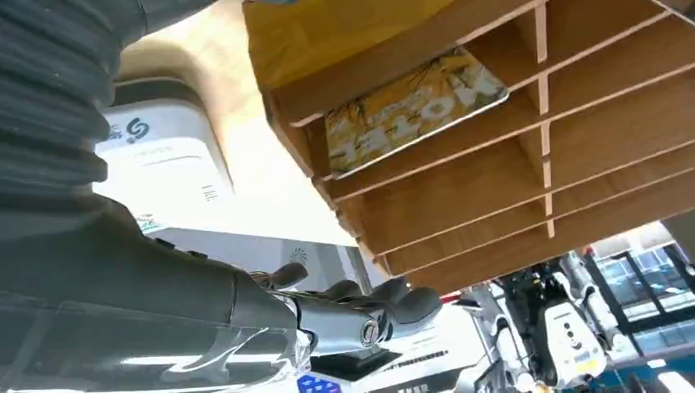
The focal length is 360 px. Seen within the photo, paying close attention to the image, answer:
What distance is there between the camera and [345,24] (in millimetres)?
133

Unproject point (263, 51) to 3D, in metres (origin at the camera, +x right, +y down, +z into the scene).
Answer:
(-0.034, -0.059, 0.141)

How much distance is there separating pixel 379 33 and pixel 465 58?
3.4cm

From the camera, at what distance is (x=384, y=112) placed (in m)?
0.114

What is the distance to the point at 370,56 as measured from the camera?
0.420 feet

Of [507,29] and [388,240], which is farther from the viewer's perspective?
[388,240]

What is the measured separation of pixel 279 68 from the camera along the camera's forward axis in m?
0.138

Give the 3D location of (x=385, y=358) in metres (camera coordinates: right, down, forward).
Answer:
(0.156, 0.663, 1.469)

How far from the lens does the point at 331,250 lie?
1626 millimetres

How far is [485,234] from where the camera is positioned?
213 mm

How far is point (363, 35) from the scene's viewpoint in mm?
130

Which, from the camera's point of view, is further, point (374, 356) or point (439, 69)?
point (374, 356)

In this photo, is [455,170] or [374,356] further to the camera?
[374,356]

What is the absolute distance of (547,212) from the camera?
7.58 inches

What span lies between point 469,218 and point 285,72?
0.120 metres

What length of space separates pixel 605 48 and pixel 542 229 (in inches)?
4.60

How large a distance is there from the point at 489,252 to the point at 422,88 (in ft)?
0.537
